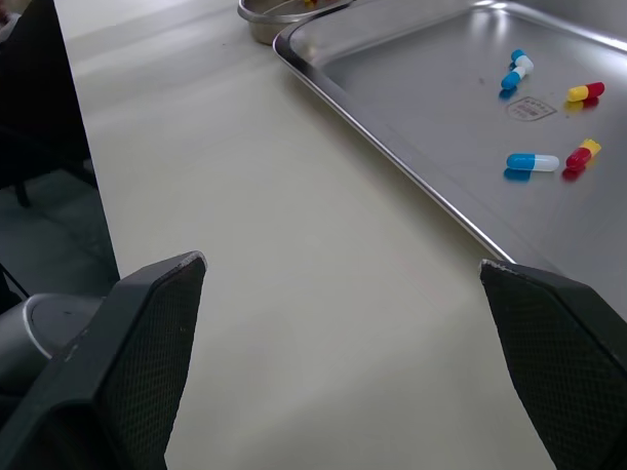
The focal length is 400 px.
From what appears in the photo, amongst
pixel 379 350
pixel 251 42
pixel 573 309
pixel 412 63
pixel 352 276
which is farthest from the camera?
pixel 251 42

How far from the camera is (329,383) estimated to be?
134mm

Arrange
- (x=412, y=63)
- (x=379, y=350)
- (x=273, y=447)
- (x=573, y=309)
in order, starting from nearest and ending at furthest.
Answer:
(x=573, y=309)
(x=273, y=447)
(x=379, y=350)
(x=412, y=63)

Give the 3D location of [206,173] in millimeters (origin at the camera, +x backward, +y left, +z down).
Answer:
(-225, 60, -34)

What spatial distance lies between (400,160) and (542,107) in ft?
0.348

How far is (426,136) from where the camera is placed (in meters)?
0.215

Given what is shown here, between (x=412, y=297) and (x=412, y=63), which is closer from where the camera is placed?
(x=412, y=297)

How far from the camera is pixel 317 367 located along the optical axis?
0.139 meters

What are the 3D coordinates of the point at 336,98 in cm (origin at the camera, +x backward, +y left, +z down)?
(-21.8, -1.2, -7.4)

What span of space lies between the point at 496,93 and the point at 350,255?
0.145 m

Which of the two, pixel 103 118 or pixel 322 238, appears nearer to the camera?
pixel 322 238

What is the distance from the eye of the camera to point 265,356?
14.2 cm

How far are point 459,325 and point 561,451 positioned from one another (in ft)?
0.234

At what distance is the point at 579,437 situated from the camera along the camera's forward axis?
66 mm

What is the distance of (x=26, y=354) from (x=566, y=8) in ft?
1.497

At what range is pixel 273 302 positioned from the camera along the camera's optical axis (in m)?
0.160

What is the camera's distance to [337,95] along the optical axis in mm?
220

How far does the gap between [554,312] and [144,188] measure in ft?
0.691

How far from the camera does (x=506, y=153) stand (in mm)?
198

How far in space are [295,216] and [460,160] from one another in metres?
0.087

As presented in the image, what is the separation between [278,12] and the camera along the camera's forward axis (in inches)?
14.90

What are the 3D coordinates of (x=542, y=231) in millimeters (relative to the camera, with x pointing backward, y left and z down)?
(-164, -95, -1)

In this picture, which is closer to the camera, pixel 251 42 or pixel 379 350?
pixel 379 350
